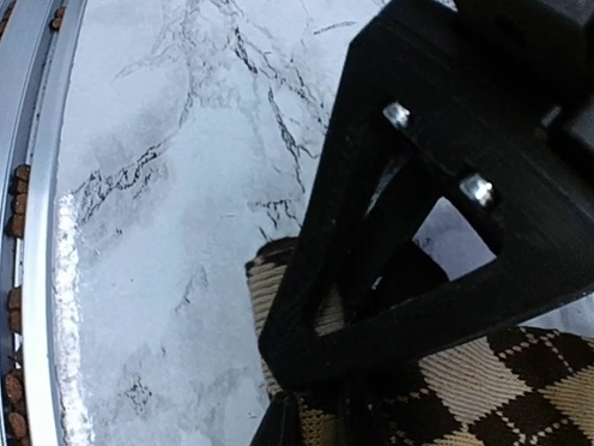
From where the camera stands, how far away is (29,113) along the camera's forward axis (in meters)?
0.131

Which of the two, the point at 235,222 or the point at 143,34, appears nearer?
the point at 235,222

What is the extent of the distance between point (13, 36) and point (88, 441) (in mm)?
168

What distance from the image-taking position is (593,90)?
44 millimetres

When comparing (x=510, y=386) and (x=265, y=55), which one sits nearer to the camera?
(x=510, y=386)

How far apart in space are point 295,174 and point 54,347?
9.7cm

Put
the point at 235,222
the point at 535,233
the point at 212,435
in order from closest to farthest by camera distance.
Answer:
1. the point at 535,233
2. the point at 212,435
3. the point at 235,222

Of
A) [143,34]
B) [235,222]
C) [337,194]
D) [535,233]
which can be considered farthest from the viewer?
[143,34]

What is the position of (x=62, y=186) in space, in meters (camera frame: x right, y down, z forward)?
(-0.077, -0.011, 0.121)

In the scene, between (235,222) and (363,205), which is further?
(235,222)

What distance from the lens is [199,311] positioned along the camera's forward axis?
11.7cm

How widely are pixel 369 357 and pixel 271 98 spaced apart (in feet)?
0.373

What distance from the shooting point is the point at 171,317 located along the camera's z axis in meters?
0.114

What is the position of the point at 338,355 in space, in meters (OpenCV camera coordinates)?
(0.008, 0.027, 0.081)

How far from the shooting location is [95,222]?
4.70 inches

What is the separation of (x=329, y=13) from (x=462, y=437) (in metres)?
0.196

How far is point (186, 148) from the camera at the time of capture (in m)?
0.139

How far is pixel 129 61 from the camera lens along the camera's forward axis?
0.149m

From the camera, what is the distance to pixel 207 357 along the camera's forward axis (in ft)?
0.366

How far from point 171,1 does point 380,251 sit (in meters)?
0.152

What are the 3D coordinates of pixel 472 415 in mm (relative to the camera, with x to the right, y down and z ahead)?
(55, 62, 114)

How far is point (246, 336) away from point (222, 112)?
82mm

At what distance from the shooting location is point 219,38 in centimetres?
16.6
